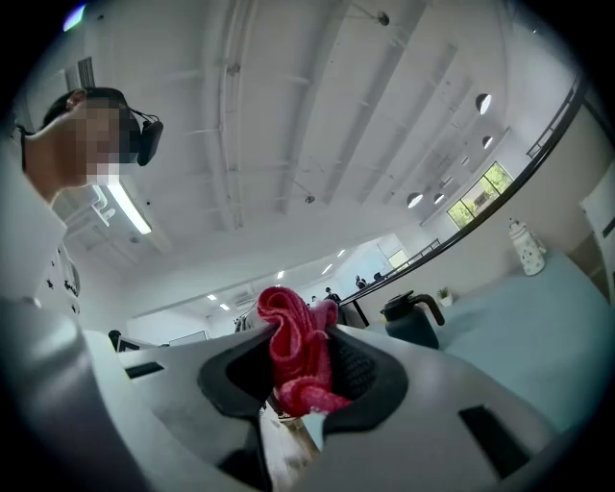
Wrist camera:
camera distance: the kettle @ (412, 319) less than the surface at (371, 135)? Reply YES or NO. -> YES
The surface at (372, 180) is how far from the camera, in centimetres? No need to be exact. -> about 420 cm
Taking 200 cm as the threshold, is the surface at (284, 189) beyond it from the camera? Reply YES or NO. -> YES
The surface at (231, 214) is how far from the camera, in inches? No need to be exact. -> about 105 in
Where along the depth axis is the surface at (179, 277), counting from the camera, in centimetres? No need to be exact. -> about 227 cm
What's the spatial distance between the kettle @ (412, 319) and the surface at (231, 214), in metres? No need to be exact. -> about 3.11 m
